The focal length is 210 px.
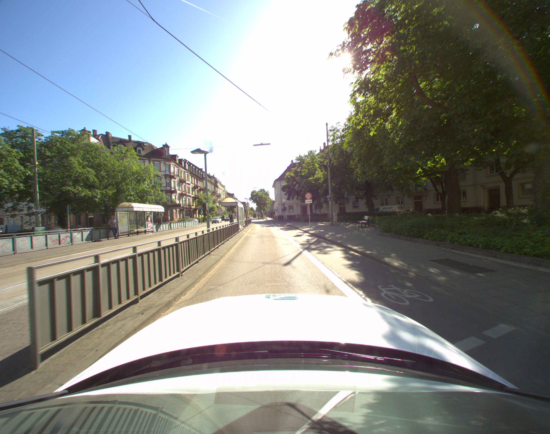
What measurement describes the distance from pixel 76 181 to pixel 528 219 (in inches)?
1446

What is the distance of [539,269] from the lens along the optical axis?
4429mm

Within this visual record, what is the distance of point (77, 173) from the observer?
22521 mm

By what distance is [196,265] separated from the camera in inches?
229

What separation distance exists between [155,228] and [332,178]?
20943 millimetres

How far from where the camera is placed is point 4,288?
484 centimetres

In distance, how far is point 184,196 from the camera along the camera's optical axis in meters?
58.7

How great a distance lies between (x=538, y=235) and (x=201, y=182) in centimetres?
8137

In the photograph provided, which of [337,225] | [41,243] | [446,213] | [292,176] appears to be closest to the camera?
[41,243]

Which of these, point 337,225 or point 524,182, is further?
point 524,182

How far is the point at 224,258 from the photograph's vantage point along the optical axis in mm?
7269

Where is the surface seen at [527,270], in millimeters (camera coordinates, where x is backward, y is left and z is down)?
(-4457, -5391, 1172)

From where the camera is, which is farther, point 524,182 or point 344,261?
point 524,182

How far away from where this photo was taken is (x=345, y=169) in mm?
21752

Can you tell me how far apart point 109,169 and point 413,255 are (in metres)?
35.6

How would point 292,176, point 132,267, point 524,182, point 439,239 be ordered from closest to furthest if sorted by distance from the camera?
1. point 132,267
2. point 439,239
3. point 524,182
4. point 292,176

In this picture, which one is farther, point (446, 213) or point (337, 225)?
point (337, 225)

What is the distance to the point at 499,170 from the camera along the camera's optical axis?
21.5 feet

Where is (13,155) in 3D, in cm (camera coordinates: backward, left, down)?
(-1556, 2005, -449)

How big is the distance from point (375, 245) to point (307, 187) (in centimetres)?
2770

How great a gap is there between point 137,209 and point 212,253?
44.1 feet

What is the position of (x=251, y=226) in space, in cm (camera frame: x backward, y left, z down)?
(-2608, 345, 139)

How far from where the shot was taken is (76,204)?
81.0 ft
